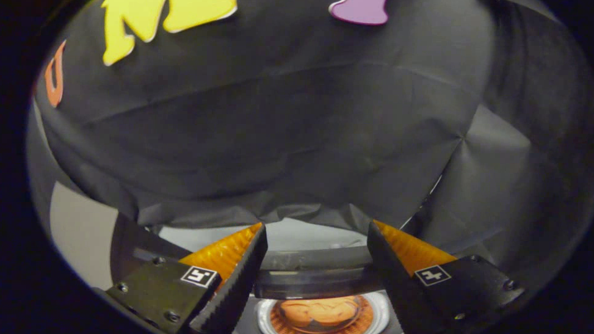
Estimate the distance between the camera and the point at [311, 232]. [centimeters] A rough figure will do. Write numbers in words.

sixty-six centimetres

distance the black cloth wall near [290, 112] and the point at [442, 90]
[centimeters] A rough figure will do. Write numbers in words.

thirty-nine centimetres

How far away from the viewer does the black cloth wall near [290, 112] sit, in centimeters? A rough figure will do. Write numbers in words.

forty-six centimetres

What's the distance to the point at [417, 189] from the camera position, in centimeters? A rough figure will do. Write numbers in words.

fifty-six centimetres

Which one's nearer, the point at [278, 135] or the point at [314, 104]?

the point at [314, 104]

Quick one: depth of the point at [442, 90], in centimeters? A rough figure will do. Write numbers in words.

thirty-five centimetres

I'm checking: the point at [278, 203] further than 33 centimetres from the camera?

yes

